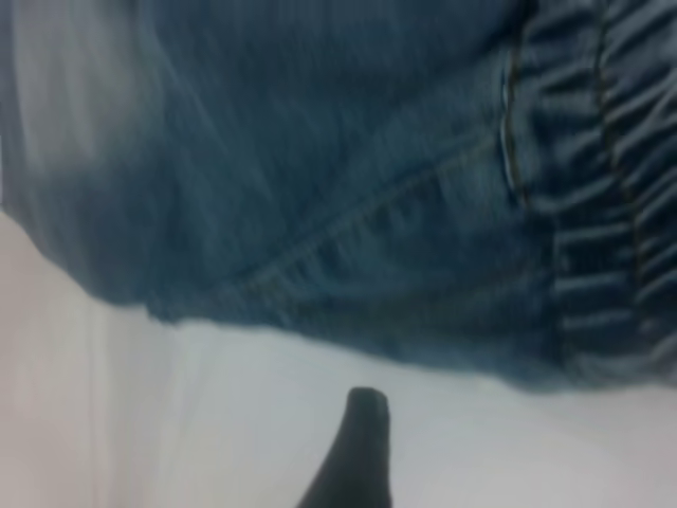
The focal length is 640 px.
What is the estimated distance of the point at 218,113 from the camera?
0.274m

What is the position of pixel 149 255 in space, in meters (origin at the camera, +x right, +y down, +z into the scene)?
(-0.095, -0.002, 0.334)

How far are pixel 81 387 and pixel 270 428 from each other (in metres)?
0.228

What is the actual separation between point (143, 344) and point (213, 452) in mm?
83

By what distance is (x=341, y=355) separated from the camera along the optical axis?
0.266 m

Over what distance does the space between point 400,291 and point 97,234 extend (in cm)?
20.5

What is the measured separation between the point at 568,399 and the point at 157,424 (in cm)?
28.3

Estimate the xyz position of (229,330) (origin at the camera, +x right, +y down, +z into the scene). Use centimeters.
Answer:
(-5.2, 3.6, 32.4)

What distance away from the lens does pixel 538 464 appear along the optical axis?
0.677 feet

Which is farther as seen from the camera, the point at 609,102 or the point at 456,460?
the point at 456,460

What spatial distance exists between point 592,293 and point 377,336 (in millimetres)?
89

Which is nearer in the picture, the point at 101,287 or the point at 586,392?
the point at 586,392

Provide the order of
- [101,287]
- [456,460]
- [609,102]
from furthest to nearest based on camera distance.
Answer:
[101,287]
[456,460]
[609,102]

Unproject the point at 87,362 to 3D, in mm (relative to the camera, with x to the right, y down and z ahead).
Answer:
(-176, 74, 463)

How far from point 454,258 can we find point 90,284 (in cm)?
24.6

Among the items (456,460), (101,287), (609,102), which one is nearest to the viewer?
(609,102)

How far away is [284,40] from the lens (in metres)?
0.240

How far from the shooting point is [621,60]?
16.3cm

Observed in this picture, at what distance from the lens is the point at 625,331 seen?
0.176m

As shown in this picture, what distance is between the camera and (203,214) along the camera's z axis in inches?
11.71

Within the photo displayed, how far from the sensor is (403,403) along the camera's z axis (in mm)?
245

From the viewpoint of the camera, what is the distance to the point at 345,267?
0.807 feet
